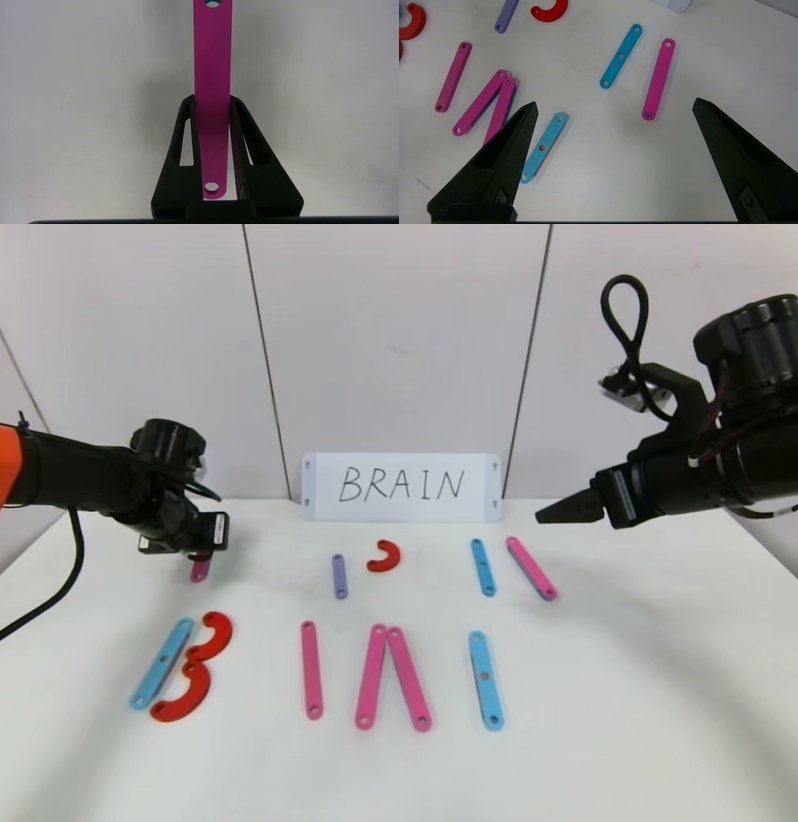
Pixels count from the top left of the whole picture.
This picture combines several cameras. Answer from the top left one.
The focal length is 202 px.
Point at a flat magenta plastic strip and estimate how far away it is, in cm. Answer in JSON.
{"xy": [212, 93], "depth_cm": 11.9}
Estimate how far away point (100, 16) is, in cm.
15.5
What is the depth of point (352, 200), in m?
0.160
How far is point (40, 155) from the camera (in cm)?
16.7
